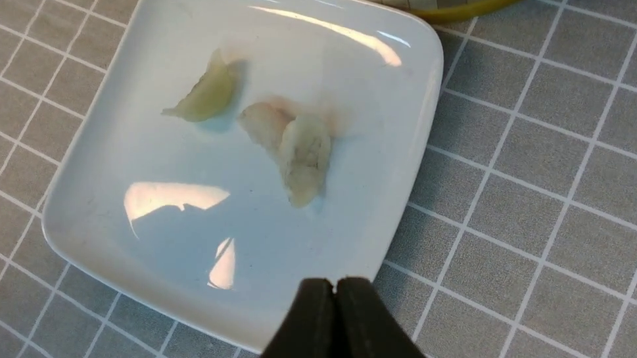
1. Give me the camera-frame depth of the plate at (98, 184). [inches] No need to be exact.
17
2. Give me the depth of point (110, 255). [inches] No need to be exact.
16
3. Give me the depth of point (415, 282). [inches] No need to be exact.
14
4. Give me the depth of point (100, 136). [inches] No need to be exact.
17
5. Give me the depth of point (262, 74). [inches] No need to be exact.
16
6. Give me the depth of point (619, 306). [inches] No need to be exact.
13
